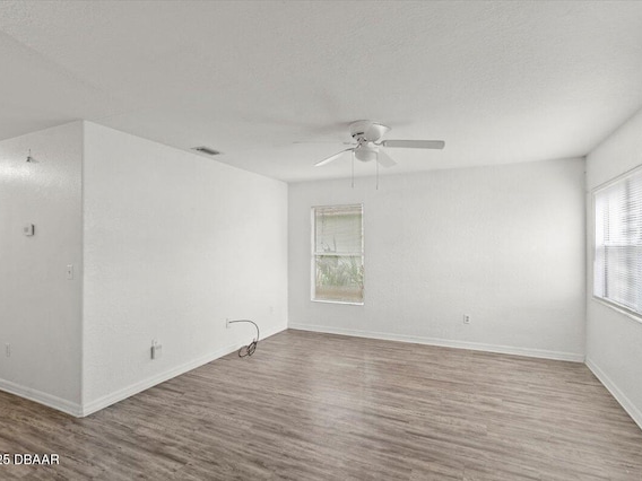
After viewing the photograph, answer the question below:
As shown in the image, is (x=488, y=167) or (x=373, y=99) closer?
(x=373, y=99)

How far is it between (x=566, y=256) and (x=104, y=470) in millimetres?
4965

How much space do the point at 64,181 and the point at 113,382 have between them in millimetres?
1807

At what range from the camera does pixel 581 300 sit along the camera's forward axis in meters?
4.08

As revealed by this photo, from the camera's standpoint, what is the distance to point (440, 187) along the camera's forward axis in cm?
480

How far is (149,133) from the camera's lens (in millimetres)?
3258

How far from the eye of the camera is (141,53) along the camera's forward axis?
1.88 meters

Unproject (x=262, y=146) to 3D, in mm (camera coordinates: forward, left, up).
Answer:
(3652, 614, 1001)

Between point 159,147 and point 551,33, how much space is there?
3.39m

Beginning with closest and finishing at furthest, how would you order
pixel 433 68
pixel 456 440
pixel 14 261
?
pixel 433 68
pixel 456 440
pixel 14 261

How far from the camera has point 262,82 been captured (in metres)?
2.21

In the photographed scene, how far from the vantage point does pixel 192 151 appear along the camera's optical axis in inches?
153

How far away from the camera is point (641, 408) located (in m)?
2.57

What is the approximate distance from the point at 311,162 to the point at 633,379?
378cm

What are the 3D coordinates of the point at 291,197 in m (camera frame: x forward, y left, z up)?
(5.87, 0.51, 0.74)

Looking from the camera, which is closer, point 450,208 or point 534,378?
point 534,378

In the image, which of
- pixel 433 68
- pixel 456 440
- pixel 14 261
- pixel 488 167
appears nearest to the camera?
pixel 433 68

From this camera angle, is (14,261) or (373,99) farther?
(14,261)

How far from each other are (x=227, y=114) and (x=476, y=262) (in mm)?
3650

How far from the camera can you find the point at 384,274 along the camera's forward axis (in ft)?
16.9

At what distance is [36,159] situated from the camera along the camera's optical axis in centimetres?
317

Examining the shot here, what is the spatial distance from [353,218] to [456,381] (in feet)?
9.26

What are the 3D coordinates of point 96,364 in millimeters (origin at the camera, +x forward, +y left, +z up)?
(2963, 1904, -1052)
